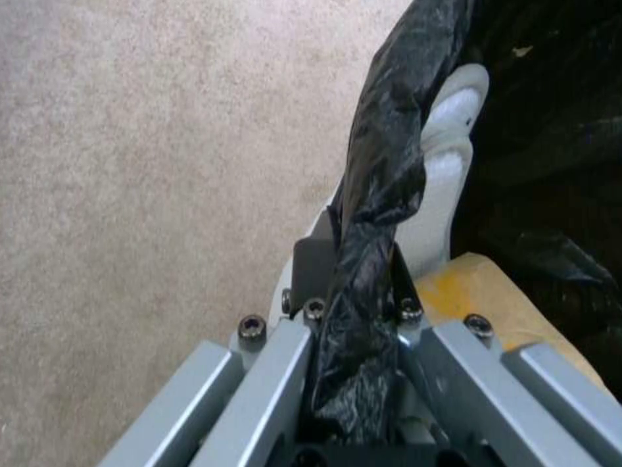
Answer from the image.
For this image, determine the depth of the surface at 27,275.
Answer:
Approx. 327 millimeters.
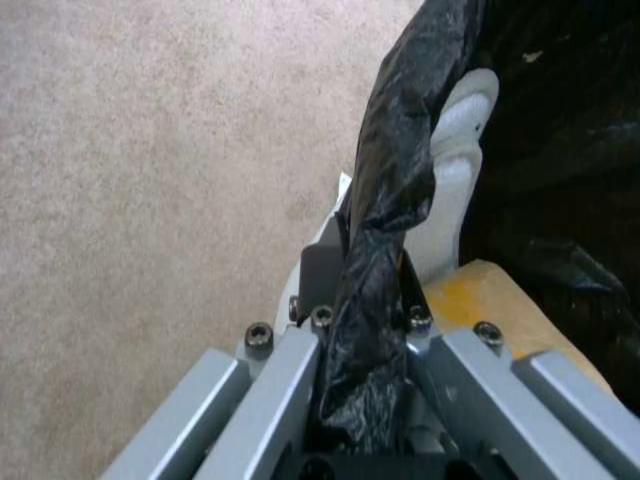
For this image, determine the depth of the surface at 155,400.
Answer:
Approx. 344 millimeters.
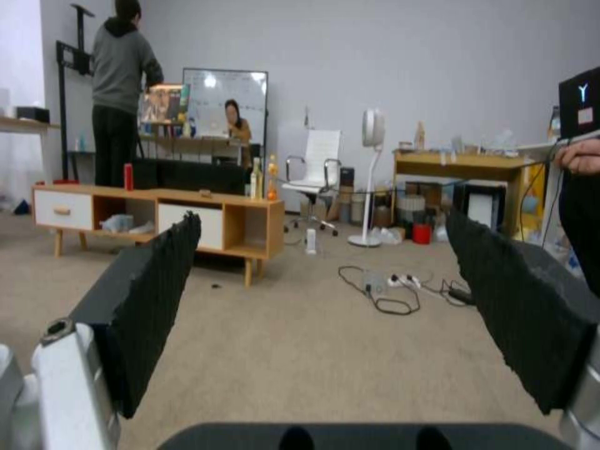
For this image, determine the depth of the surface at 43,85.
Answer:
Approx. 3336 millimeters.
